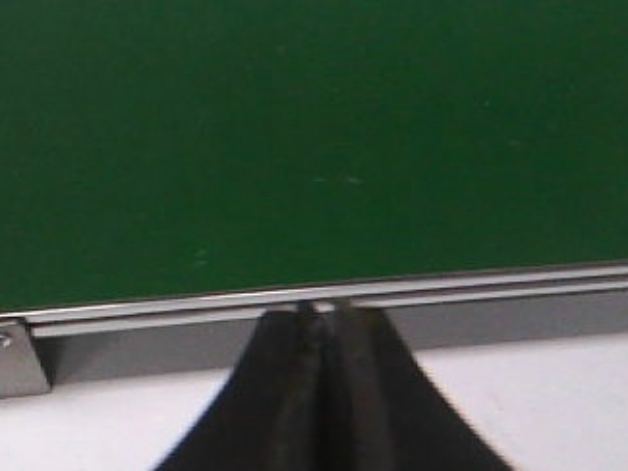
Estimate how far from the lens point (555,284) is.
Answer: 32.7 centimeters
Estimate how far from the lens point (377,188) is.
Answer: 32.8 centimeters
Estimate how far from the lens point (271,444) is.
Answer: 8.7 centimeters
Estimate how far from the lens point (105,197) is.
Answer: 31.7 centimeters
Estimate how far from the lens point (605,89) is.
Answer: 35.6 centimeters
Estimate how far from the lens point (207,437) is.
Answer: 8.9 centimeters
